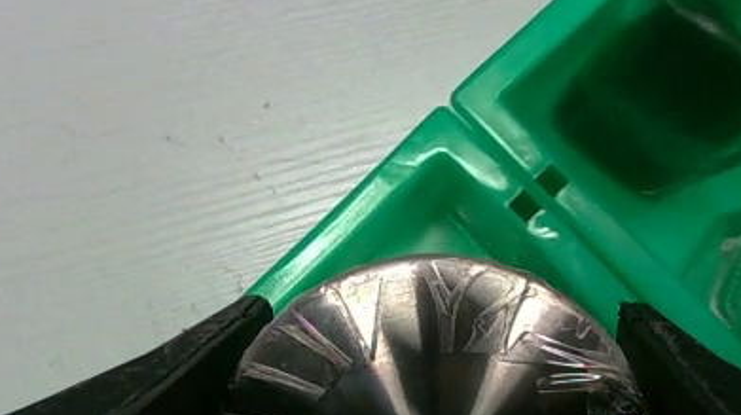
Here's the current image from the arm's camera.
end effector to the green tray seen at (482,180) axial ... 5.3 centimetres
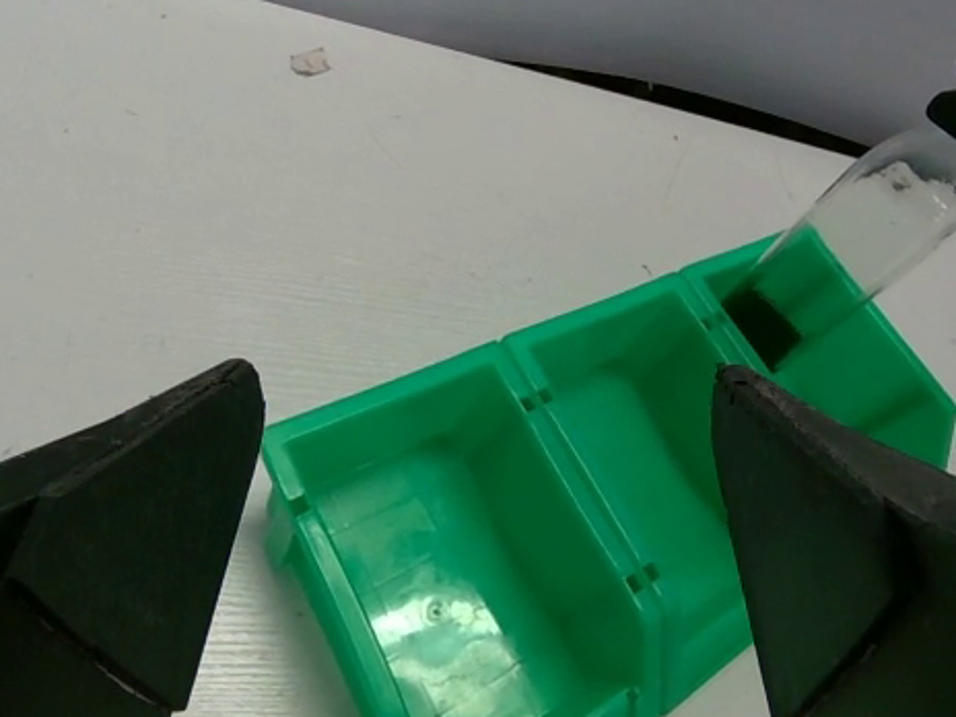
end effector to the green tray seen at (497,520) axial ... 8.6 centimetres
